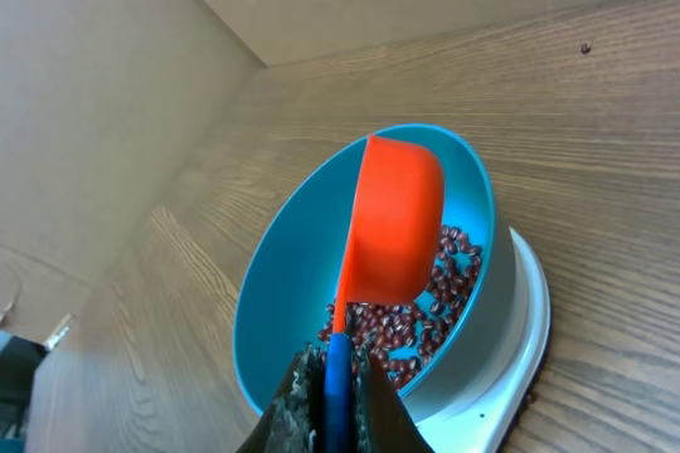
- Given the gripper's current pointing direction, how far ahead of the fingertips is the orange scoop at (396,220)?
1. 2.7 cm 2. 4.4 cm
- 2
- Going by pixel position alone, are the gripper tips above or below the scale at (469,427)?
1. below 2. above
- 2
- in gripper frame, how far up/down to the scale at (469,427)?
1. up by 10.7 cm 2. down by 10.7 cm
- 2
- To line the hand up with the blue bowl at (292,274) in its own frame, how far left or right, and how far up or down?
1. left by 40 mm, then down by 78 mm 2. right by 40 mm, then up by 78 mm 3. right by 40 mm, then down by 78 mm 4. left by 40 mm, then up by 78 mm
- 1
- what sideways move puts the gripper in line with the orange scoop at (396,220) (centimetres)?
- right by 1.4 cm
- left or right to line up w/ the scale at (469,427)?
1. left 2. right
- 2
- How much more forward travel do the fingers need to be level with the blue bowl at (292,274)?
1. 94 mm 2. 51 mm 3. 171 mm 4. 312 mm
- 3
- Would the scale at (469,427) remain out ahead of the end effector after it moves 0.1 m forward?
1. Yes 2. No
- 2
